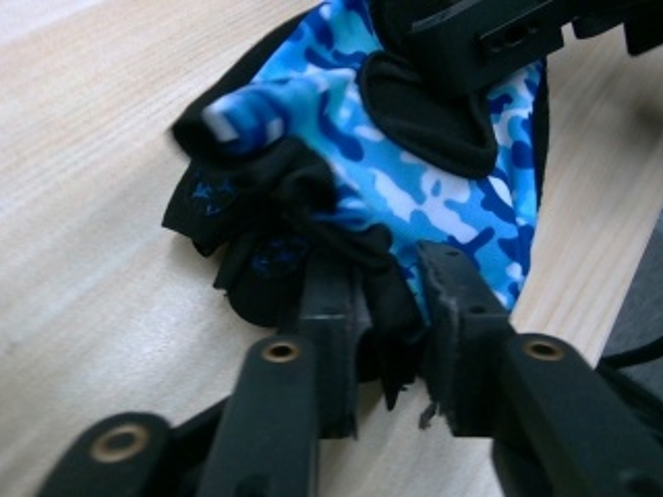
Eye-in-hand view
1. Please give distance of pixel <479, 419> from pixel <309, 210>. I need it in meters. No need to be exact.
Approximately 0.05 m
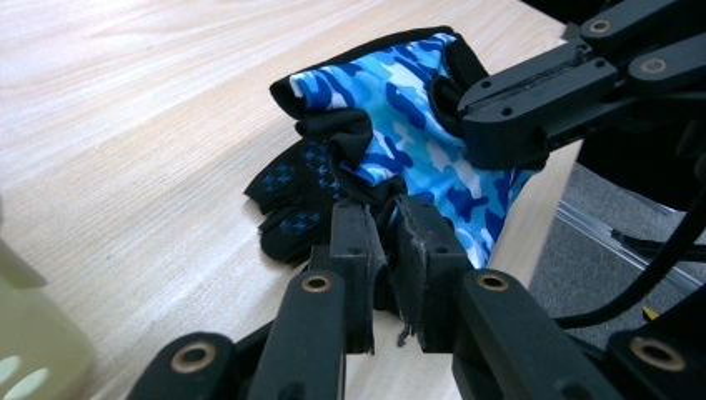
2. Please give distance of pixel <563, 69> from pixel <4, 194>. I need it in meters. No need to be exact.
Approximately 0.20 m
